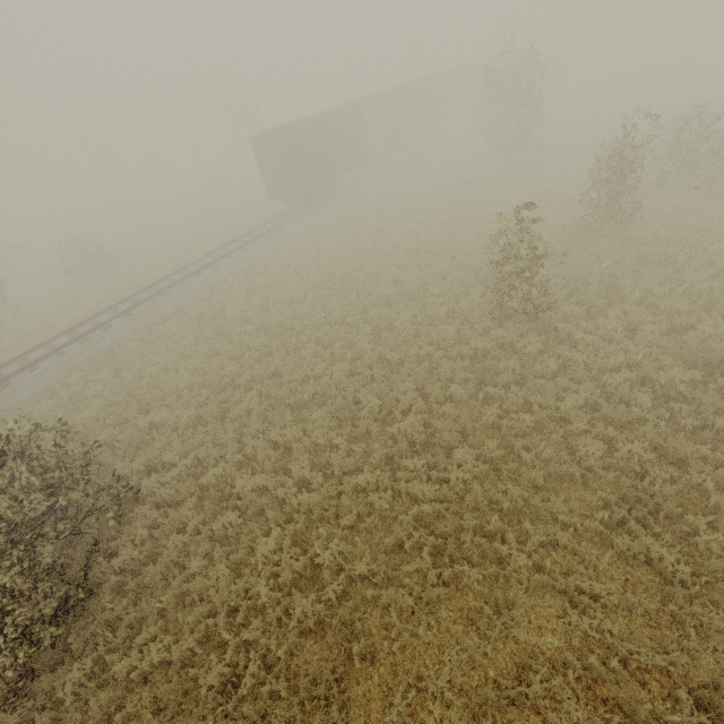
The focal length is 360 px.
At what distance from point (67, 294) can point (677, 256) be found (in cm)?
3116

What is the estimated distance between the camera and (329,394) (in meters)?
10.6

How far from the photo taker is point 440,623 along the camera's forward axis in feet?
19.6

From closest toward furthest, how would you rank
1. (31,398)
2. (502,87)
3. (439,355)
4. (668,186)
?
(439,355) < (31,398) < (668,186) < (502,87)

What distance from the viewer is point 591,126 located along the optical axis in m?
28.1

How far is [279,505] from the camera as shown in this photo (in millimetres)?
8352

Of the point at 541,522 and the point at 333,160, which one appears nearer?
the point at 541,522

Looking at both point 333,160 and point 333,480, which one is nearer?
point 333,480

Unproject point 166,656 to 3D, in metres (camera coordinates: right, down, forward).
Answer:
(-3.44, 5.20, 6.38)

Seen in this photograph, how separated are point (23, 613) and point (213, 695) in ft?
10.0

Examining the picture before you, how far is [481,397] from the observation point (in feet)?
30.1

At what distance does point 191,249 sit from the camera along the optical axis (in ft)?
80.7

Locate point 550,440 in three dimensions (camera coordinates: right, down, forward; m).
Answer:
(4.22, 1.76, 8.10)

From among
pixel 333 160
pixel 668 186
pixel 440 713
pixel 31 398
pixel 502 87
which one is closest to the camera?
pixel 440 713

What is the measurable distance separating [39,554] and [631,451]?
37.5ft

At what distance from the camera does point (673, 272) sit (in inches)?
470

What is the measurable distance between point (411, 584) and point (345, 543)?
1563 millimetres

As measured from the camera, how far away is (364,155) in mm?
27125

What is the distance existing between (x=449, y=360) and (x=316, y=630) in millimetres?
7228

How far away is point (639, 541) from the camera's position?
5.65 m

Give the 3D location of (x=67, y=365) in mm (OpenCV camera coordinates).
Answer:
(-12128, 163, 14898)

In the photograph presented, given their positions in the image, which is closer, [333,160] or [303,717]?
[303,717]
